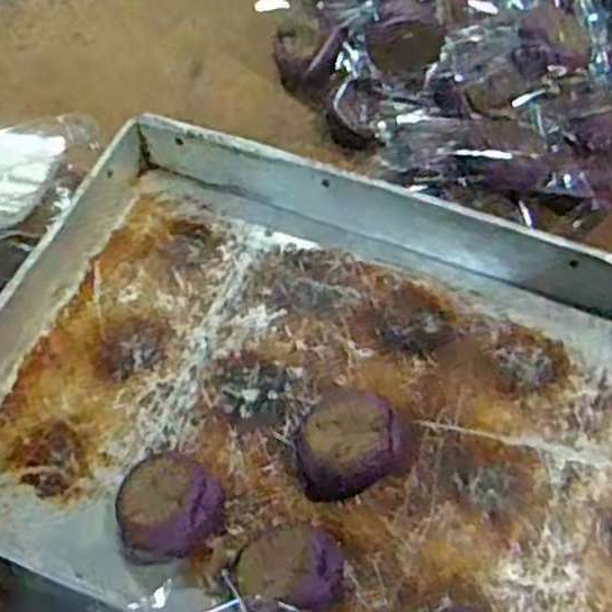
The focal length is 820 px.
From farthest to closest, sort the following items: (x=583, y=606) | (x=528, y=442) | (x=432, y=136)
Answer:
1. (x=432, y=136)
2. (x=528, y=442)
3. (x=583, y=606)

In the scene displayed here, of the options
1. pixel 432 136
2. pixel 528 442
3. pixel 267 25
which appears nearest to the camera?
pixel 528 442

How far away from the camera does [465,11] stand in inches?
34.19

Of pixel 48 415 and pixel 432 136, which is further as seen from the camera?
pixel 432 136

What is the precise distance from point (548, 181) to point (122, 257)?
43.0cm

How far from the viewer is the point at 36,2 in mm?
1021

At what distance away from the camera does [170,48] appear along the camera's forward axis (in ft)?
3.284

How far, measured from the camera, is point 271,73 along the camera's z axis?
956mm

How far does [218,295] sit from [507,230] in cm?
26.5

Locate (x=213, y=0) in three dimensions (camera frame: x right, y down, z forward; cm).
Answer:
(-11.6, -38.2, 104.2)

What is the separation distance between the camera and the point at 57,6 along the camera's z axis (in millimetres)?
1021

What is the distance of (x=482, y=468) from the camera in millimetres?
660

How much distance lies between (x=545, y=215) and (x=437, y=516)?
0.340 meters

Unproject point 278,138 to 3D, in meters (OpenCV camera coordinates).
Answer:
(-0.030, -0.182, 0.904)

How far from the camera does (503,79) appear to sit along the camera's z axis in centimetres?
87.1

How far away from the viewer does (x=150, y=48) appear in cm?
100.1

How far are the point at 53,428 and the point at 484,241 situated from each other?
407mm

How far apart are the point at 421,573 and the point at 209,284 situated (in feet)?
1.033

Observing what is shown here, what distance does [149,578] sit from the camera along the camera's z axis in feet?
1.954

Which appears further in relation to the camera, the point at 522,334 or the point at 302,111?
the point at 302,111

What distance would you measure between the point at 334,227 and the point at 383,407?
21.0 cm

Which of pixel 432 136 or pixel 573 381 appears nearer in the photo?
pixel 573 381

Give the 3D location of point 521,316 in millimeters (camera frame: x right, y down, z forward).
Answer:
(193, 10, 735)
